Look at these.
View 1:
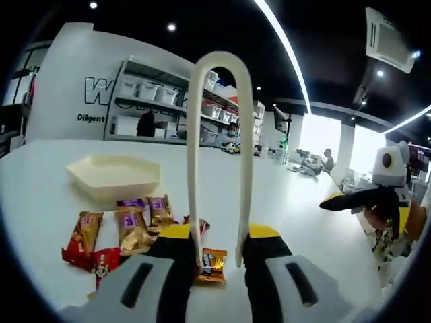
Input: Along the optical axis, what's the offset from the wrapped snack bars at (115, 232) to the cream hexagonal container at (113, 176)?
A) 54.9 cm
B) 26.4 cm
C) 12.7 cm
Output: C
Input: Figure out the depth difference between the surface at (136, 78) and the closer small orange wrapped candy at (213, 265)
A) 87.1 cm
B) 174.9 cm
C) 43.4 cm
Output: B
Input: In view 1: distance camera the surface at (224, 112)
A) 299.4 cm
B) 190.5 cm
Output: A
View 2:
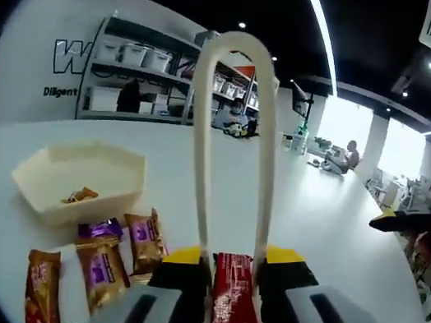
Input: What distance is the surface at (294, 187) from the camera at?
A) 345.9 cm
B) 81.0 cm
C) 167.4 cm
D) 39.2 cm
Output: D
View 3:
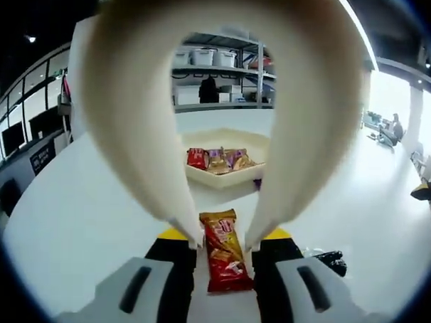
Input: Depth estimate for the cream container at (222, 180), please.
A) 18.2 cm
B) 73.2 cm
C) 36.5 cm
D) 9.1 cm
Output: A
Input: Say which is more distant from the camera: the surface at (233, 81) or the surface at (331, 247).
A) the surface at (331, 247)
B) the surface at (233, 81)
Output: B
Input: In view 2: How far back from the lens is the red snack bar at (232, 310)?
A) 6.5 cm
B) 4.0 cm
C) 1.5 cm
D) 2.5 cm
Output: A
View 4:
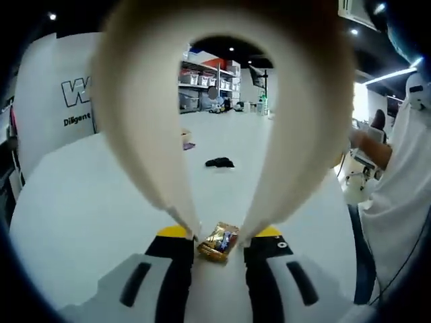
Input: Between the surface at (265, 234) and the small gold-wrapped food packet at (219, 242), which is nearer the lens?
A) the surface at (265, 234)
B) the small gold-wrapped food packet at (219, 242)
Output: A
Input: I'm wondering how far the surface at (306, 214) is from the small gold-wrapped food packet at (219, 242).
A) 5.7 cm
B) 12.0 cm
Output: B
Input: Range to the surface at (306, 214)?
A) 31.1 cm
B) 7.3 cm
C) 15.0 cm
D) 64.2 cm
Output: C
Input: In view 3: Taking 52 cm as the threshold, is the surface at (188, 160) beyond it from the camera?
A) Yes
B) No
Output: B
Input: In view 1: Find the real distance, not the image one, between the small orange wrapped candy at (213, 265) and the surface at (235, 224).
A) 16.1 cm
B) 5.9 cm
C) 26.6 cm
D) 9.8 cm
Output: D
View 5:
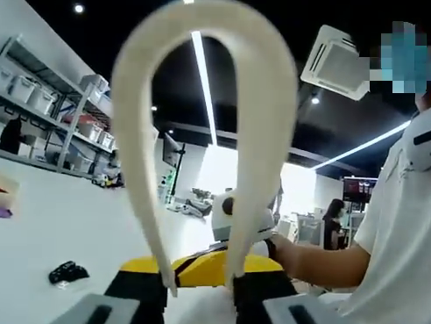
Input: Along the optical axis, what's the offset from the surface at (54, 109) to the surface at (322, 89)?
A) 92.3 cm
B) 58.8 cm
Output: B
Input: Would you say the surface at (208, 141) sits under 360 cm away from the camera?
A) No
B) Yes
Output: A
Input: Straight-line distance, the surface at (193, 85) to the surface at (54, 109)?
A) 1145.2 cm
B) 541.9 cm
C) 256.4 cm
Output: C
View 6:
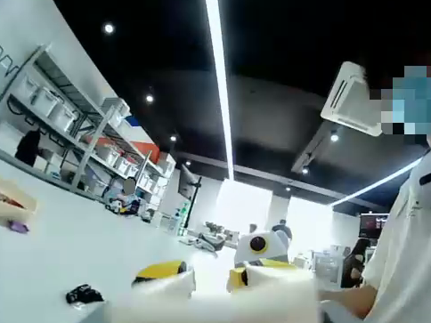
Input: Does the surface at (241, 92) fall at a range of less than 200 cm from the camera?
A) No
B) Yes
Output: A
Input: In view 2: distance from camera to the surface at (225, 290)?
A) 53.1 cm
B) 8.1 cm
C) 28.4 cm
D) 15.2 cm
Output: B
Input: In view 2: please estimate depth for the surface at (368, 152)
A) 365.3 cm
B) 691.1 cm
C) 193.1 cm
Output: A
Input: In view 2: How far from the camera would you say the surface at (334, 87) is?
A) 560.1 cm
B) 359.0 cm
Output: B
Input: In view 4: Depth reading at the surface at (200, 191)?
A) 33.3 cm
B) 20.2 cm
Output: B
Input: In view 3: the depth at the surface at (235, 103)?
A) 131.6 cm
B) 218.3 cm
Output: B
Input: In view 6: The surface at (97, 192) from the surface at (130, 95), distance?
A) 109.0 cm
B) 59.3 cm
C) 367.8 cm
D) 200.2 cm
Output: D
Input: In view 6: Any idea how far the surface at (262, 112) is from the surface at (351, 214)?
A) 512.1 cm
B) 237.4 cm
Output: A
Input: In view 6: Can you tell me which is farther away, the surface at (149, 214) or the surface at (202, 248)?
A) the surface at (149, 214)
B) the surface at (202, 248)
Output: A
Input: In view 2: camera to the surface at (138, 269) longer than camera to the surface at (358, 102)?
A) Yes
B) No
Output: B
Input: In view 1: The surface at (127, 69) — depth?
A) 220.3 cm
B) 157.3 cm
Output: B
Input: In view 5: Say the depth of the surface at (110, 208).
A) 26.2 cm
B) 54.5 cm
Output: B
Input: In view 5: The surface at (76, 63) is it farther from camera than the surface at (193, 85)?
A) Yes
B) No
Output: B
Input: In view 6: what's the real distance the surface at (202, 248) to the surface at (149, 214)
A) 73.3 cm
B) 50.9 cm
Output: A
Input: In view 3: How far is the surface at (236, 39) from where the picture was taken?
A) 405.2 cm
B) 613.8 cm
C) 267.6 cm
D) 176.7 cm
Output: D
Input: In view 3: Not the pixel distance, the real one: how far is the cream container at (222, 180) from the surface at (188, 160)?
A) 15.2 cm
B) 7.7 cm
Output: B
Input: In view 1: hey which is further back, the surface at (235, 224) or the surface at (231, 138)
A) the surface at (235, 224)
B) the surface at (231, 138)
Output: B
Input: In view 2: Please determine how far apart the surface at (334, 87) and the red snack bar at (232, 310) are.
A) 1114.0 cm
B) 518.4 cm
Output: B
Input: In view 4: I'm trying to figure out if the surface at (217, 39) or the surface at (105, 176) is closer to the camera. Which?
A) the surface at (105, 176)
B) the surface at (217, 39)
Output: A
